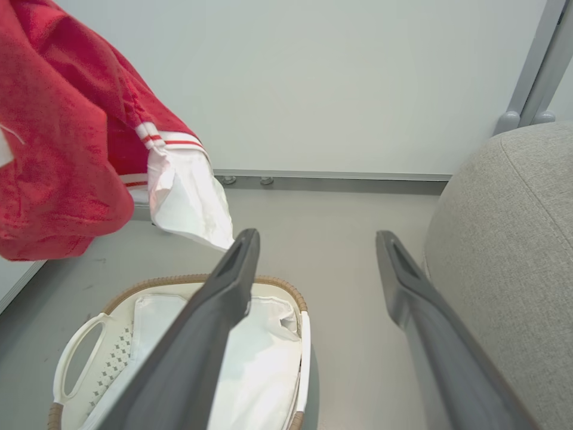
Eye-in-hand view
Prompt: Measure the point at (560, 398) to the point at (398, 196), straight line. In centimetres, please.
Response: Approx. 60.2 cm

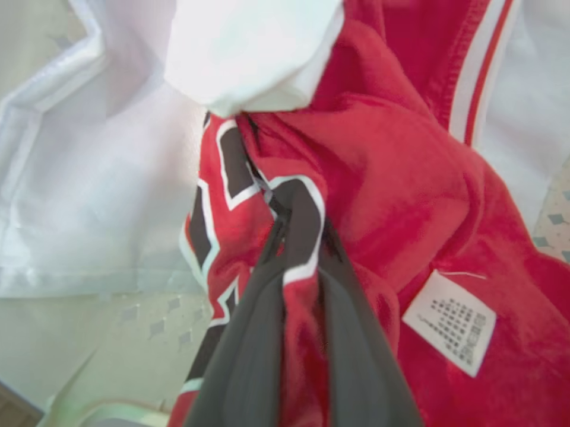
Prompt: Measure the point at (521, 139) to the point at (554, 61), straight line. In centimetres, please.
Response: Approx. 3.7 cm

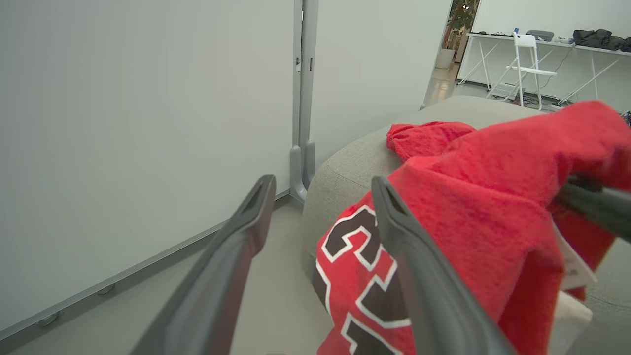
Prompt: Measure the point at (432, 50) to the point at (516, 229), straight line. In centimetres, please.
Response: Approx. 137.7 cm

